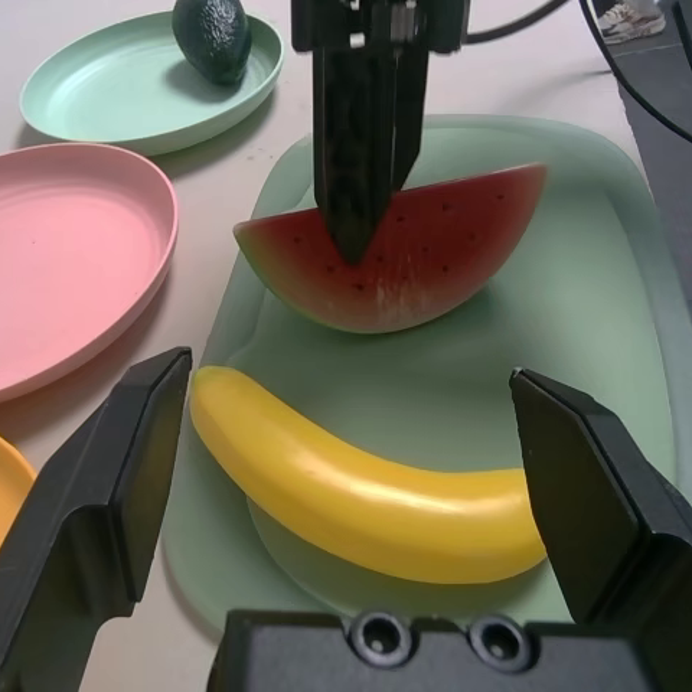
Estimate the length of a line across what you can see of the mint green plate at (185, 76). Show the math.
Actual size ≈ 19.7 cm
Edges: (23, 117), (285, 52)
Size in pixels = √((285 - 23)² + (117 - 52)²) = 270 px
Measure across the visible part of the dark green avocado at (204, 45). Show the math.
Actual size ≈ 5.3 cm
Edges: (179, 45), (250, 45)
Size in pixels = 250 - 179 = 71 px
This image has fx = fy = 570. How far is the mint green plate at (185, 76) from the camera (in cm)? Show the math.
Distance = focal length · actual size / size in pixels = 570 · 19.7 / 270 = 41.6 cm
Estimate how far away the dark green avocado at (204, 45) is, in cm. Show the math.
Distance = focal length · actual size / size in pixels = 570 · 5.3 / 71 = 42.5 cm
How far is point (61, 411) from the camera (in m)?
0.27
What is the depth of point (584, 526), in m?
0.09
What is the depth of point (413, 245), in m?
0.23
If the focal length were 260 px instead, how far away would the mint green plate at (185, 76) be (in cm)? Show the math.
Distance = focal length · actual size / size in pixels = 260 · 19.7 / 270 = 19.0 cm
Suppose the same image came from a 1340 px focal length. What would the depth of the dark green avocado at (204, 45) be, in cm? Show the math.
Distance = focal length · actual size / size in pixels = 1340 · 5.3 / 71 = 100.0 cm
